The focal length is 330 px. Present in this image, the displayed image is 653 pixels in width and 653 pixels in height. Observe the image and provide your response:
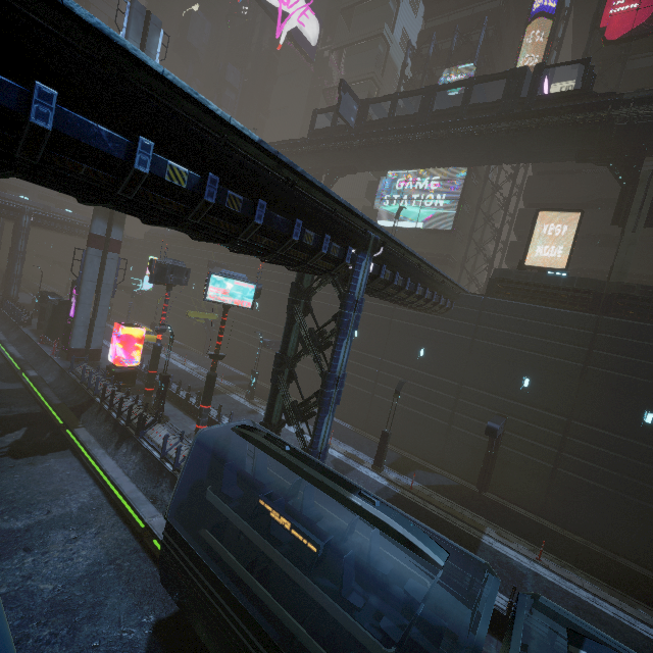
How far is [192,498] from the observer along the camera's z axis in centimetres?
992

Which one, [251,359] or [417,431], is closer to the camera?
[417,431]

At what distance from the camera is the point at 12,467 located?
1445cm

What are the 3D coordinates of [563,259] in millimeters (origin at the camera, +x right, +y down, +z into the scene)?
(20230, -5699, 27844)

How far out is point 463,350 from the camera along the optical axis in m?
22.0

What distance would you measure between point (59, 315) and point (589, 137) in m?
43.3

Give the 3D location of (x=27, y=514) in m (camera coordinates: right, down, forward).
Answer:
(-11.22, 7.05, 12.23)

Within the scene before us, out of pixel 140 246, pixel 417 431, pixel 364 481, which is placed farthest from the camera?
pixel 140 246

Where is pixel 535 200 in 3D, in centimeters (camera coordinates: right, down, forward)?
(1918, -1158, 3002)

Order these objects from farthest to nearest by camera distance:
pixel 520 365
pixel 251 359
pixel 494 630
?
1. pixel 251 359
2. pixel 520 365
3. pixel 494 630

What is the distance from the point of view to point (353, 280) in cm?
1181

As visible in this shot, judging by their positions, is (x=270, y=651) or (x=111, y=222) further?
(x=111, y=222)

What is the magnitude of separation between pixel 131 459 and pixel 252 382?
37.1 feet

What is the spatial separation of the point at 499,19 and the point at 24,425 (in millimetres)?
52419

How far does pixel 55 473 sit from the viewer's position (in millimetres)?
14703

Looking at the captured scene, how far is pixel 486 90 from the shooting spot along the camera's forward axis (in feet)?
115

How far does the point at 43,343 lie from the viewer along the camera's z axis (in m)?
28.5

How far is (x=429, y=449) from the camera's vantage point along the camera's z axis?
74.9 ft

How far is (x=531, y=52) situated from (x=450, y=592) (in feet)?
158

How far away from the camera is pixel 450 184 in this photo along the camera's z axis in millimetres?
33625

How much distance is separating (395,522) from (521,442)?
16645 mm

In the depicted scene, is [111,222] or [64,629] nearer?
[64,629]

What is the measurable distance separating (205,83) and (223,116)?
2993 inches
